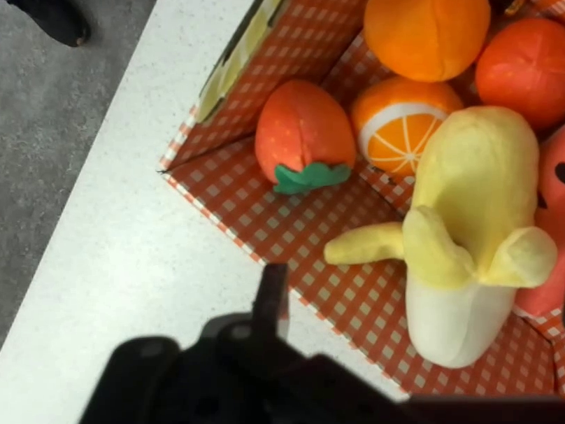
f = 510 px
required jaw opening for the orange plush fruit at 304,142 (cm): 5
